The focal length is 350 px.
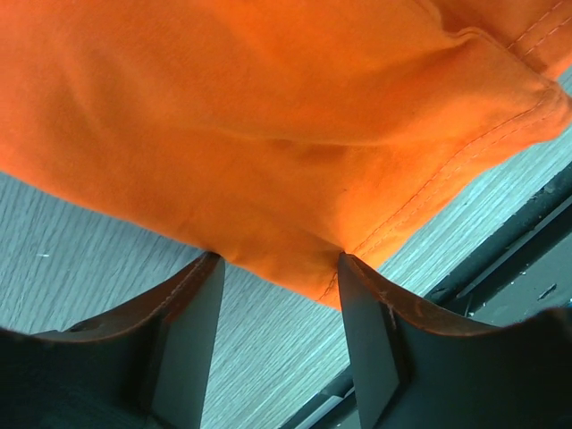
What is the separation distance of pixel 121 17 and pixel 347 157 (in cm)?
8.1

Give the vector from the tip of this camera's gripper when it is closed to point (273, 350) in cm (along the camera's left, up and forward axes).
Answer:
(0.4, -5.7, 4.7)

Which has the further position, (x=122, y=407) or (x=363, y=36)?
(x=363, y=36)

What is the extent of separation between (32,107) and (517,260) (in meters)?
0.236

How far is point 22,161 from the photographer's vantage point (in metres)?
0.111

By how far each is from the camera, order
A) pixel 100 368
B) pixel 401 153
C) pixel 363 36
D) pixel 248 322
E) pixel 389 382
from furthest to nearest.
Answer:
pixel 248 322, pixel 401 153, pixel 363 36, pixel 389 382, pixel 100 368

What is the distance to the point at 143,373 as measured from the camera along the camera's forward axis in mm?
67

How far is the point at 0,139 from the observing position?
106 millimetres

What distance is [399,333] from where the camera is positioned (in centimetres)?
7.2

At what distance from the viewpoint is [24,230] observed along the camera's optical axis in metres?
0.129

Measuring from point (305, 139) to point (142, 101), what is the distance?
0.173 ft

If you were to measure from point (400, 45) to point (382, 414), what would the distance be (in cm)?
10.0

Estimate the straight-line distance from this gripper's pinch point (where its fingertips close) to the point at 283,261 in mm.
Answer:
3

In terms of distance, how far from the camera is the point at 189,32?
0.319 ft

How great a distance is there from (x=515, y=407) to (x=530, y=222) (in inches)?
7.49

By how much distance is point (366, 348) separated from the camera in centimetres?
9.8

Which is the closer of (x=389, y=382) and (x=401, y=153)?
(x=389, y=382)

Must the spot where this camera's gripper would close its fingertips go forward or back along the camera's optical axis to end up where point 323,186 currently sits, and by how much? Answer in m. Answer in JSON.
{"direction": "back", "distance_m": 0.018}

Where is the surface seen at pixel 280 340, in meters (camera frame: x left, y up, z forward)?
(0.004, -0.068, 0.192)

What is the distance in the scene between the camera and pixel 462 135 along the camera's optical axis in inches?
4.82

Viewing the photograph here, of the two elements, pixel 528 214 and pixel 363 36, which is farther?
pixel 528 214

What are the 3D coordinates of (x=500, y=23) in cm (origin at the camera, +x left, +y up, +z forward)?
(-6.6, 6.0, 10.7)

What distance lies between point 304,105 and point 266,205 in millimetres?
41

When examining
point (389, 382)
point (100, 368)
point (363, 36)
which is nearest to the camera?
point (100, 368)

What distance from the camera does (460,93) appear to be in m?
0.107

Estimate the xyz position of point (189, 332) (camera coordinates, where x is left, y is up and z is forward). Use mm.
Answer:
(27, -33, 98)

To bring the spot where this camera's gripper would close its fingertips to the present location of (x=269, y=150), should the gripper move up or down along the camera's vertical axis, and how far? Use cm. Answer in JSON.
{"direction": "up", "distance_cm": 4.1}
